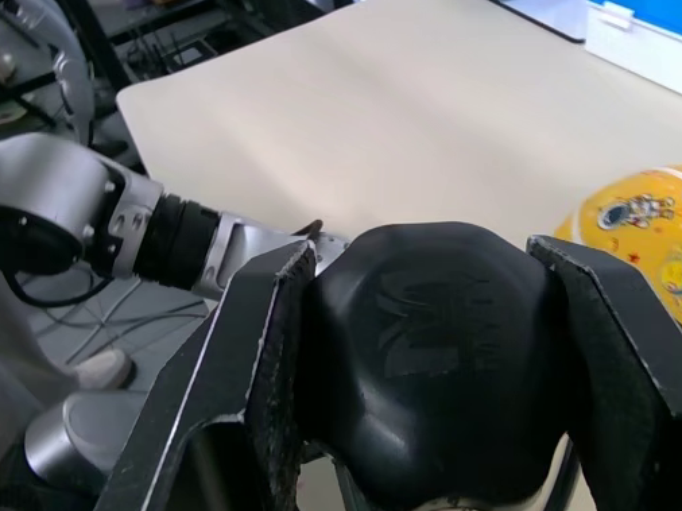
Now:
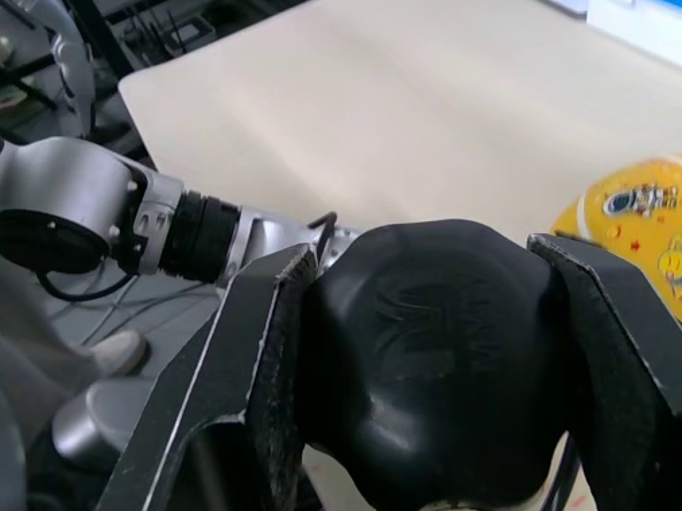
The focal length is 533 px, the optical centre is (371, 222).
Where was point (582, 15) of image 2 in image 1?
[580, 41]
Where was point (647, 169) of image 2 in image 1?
[640, 181]
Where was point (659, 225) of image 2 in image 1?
[657, 236]
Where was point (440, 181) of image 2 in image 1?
[435, 197]
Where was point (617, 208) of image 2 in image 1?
[613, 221]
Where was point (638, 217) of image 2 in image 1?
[634, 229]
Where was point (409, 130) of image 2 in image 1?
[405, 147]
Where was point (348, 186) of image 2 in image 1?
[342, 200]
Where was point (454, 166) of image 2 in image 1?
[450, 183]
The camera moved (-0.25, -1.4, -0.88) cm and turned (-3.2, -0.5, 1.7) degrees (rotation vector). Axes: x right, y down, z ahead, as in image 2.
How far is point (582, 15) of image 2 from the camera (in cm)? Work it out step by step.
In image 1: (580, 41)
Lens distortion: small
With the camera's turn undone = (580, 41) rotated by (3.2, 0.5, -1.7) degrees = (584, 0)
Disparity in y = 0 − 15 = -15 px
Pixels from centre = 0 − 222 = -222 px
Depth = (focal length × move down − pixels from centre × move ahead) / disparity = (533 × (-1.4) − (-222) × (-0.88)) / (-15) = (-746.2 − 195.36) / (-15) = -941.56 / (-15) = 62.8 cm
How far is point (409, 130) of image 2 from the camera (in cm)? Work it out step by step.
In image 1: (405, 147)
Lens distortion: small
With the camera's turn undone = (405, 147) rotated by (3.2, 0.5, -1.7) degrees = (407, 115)
Disparity in y = 115 − 130 = -15 px
Pixels from centre = 115 − 222 = -107 px
Depth = (focal length × move down − pixels from centre × move ahead) / disparity = (533 × (-1.4) − (-107) × (-0.88)) / (-15) = (-746.2 − 94.16) / (-15) = -840.36 / (-15) = 56.0 cm
